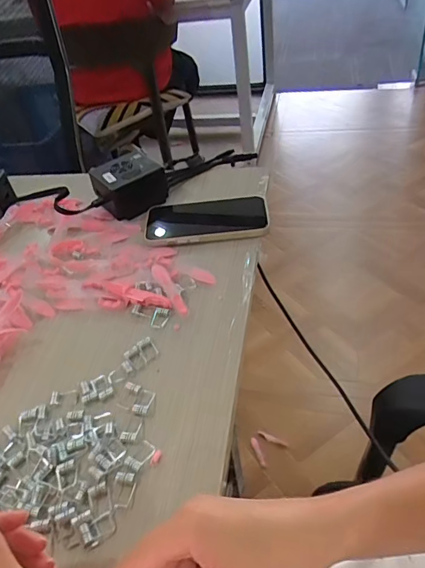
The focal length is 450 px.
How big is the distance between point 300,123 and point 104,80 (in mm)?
1103

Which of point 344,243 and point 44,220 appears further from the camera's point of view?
point 344,243

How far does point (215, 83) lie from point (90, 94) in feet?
2.414

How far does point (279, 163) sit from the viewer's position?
78.60 inches

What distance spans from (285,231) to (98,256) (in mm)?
1240

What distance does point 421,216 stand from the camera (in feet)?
5.302

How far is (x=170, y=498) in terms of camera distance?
319 millimetres

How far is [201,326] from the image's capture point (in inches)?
16.66

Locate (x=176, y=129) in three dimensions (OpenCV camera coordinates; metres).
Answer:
(-0.152, -0.653, 1.921)

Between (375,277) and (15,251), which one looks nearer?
(15,251)

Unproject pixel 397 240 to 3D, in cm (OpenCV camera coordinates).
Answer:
(61.9, -14.4, 152.3)

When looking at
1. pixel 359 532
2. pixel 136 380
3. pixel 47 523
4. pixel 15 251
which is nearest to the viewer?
pixel 359 532

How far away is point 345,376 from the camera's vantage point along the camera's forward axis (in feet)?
3.994

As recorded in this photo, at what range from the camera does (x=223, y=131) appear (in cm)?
207.4

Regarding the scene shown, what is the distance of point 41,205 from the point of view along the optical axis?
0.592 m

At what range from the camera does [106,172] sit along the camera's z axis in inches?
21.79

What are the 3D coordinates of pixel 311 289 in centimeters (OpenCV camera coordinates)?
(30.9, 1.6, 141.8)

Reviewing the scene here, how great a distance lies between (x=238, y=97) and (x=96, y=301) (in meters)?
1.821

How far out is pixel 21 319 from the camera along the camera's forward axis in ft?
1.517

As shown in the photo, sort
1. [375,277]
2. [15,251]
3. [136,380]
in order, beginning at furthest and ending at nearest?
[375,277] → [15,251] → [136,380]

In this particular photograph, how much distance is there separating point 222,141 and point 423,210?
92.9 cm

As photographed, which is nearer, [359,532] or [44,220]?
[359,532]

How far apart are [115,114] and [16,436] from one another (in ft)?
4.502
